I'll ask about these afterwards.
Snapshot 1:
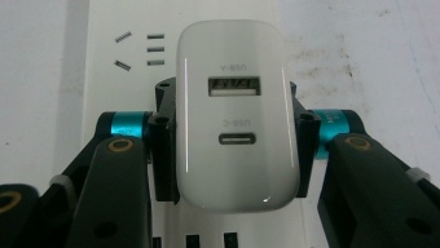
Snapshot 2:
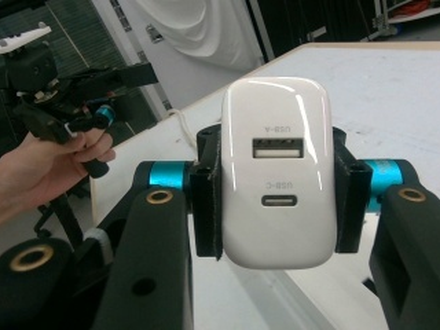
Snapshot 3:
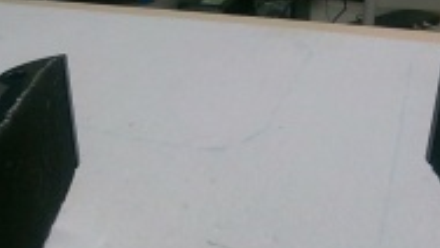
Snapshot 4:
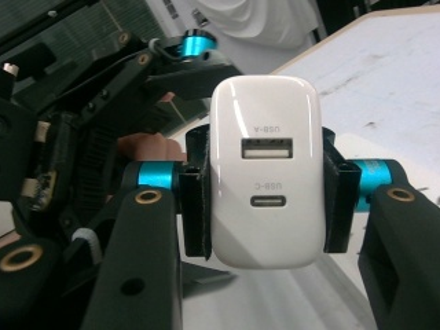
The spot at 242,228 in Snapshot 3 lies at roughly 21.6 cm from the camera.
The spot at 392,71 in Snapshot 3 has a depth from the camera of 34.9 cm.
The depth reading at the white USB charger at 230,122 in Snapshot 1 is 7.8 cm.
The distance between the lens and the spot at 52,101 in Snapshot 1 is 14.1 cm.
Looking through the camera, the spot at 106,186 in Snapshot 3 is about 24.7 cm away.
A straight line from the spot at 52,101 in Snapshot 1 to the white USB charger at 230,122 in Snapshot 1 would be 11.1 cm long.
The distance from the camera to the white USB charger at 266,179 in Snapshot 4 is 8.9 cm.
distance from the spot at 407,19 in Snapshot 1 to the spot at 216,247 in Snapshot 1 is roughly 16.6 cm
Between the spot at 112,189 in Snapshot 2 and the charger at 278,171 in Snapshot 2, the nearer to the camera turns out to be the charger at 278,171 in Snapshot 2.
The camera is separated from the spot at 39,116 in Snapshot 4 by 15.3 cm.
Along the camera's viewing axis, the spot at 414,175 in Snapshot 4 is 18.8 cm out.
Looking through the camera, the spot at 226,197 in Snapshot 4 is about 9.1 cm away.
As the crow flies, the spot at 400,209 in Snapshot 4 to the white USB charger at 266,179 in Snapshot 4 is 3.6 cm.
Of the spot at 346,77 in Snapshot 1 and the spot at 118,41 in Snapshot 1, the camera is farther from the spot at 346,77 in Snapshot 1.
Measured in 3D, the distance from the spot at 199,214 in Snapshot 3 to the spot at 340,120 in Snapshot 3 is 11.2 cm.
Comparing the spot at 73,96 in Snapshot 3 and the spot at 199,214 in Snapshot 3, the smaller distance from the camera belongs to the spot at 199,214 in Snapshot 3.
